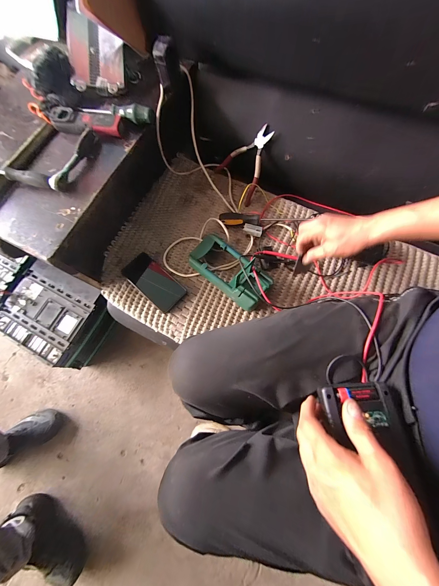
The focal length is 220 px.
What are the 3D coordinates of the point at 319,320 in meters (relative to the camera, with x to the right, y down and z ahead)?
(0.162, 0.044, 0.357)

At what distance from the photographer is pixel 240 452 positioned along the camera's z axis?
0.325 m

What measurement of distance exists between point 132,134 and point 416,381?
0.659 metres

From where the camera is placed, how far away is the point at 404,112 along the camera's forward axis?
1.439ft

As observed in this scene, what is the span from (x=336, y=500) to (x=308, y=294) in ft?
1.308

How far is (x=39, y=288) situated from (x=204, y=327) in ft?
2.172

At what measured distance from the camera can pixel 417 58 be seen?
0.369m

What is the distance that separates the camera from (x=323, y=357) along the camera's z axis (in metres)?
0.337

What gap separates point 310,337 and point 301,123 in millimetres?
491

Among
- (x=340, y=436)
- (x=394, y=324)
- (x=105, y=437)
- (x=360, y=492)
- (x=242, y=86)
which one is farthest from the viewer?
(x=105, y=437)

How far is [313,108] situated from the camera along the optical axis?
49.0 centimetres

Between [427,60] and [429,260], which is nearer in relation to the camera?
[427,60]

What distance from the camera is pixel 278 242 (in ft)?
1.893

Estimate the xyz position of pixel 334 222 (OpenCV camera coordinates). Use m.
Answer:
(0.211, -0.128, 0.405)

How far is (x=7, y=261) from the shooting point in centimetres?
81.4

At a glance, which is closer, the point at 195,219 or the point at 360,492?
the point at 360,492

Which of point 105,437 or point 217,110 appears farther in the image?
point 105,437

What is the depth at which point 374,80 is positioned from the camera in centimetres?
41.4

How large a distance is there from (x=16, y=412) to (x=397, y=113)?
56.17 inches

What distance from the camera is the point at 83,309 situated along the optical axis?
0.747 m

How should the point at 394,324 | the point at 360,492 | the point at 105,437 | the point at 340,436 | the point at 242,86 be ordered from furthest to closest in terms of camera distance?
the point at 105,437 → the point at 242,86 → the point at 394,324 → the point at 340,436 → the point at 360,492

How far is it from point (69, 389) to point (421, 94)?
4.166ft

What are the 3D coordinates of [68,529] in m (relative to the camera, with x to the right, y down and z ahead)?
(-0.479, 0.749, 0.701)
